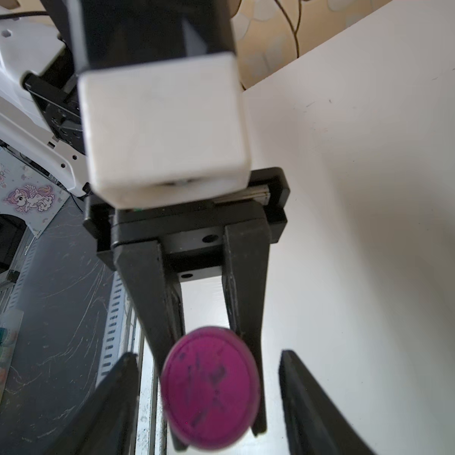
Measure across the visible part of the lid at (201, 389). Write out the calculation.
True size ≈ 3.4 cm
Endpoints: (162, 396), (259, 380)
Size in the image = √((259 - 162)² + (396 - 380)²) = 98 px
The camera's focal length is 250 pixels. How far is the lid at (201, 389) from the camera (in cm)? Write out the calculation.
Depth = focal length × true size / size in the image = 250 × 3.4 / 98 = 8.7 cm
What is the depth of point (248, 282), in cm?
11.0
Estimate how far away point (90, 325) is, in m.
0.447
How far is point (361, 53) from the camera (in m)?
0.413
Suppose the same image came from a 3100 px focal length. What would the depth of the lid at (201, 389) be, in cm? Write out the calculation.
Depth = focal length × true size / size in the image = 3100 × 3.4 / 98 = 107.6 cm
